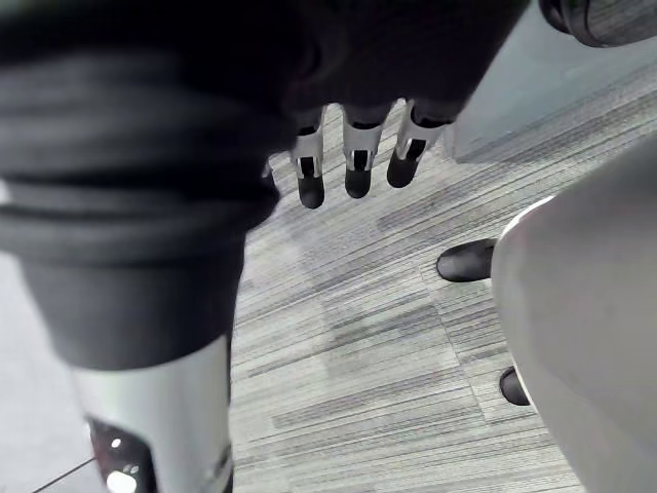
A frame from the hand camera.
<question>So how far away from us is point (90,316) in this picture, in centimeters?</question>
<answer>4.9 cm</answer>
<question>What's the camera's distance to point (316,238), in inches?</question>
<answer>27.6 in</answer>
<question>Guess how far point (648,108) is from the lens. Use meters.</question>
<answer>0.477 m</answer>
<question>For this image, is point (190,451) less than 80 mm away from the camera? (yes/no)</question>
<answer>yes</answer>
